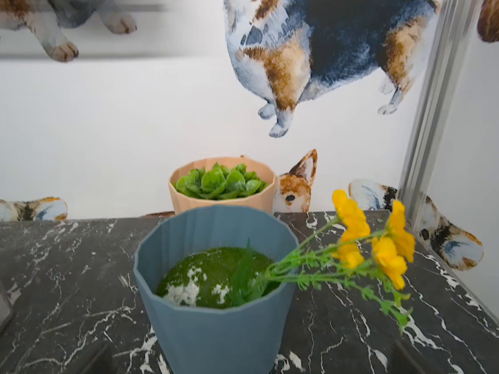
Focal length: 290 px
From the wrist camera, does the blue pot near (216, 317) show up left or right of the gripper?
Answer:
Left
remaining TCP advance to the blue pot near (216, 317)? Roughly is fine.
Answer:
3 in
